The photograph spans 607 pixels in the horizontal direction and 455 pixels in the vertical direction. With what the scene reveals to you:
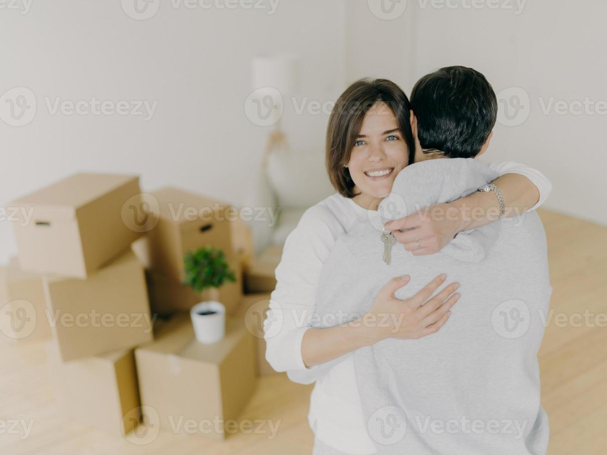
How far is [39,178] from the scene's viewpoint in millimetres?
3405

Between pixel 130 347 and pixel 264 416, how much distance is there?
0.62m

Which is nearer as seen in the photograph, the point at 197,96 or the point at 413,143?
the point at 413,143

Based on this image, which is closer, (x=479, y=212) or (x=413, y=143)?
(x=479, y=212)

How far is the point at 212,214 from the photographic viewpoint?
7.43ft

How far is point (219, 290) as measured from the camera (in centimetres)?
228

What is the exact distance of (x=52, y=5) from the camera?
3.19 m

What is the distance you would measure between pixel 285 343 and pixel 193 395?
1157mm

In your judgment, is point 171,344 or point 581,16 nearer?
point 171,344

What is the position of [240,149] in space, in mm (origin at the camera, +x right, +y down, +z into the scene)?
(-521, -646, 4250)

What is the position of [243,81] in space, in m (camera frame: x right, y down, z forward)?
(-0.47, -1.16, 4.05)

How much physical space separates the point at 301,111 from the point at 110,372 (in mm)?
3073

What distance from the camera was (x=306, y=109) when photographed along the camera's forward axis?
179 inches

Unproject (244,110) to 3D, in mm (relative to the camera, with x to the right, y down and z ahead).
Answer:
(-472, -941, 4122)

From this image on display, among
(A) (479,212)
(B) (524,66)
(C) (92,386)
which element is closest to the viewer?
(A) (479,212)

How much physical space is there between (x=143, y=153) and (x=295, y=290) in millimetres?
3104

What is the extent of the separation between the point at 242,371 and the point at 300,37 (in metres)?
3.01

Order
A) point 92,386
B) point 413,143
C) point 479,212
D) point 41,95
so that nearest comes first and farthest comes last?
1. point 479,212
2. point 413,143
3. point 92,386
4. point 41,95

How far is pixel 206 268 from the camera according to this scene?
2.04 metres

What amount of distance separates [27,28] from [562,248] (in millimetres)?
3641

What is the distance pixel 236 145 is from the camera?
4215mm

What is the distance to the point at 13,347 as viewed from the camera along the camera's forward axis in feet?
8.52

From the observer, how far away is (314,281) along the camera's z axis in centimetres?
99
